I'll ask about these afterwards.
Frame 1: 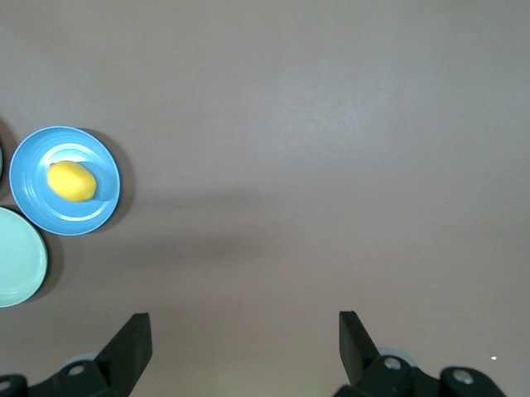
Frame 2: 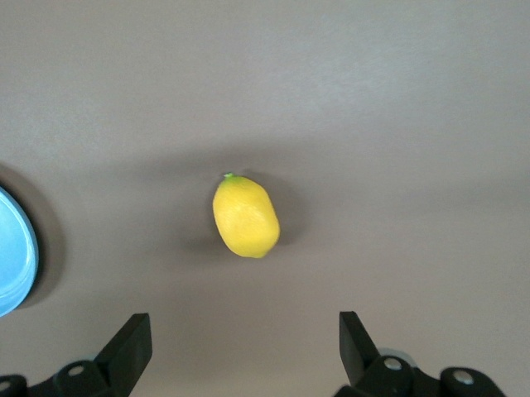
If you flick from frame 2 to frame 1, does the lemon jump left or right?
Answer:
left
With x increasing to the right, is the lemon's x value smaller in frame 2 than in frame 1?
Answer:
no
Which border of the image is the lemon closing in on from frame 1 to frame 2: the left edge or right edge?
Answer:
right edge
